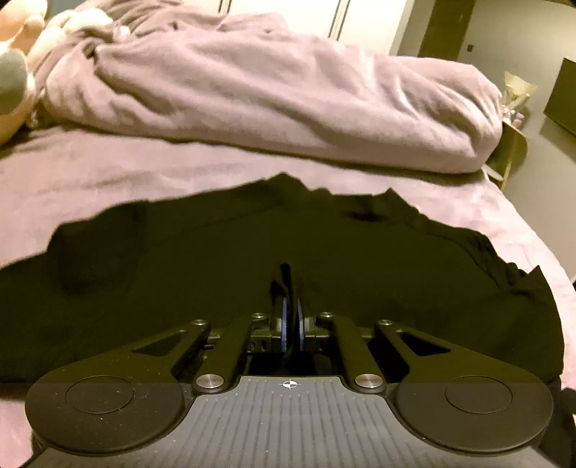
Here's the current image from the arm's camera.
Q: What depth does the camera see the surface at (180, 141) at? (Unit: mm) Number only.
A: 330
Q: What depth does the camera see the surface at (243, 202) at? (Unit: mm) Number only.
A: 238
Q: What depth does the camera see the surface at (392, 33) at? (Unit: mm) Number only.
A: 1457
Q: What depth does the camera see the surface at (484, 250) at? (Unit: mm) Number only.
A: 263
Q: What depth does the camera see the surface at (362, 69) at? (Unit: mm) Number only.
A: 398
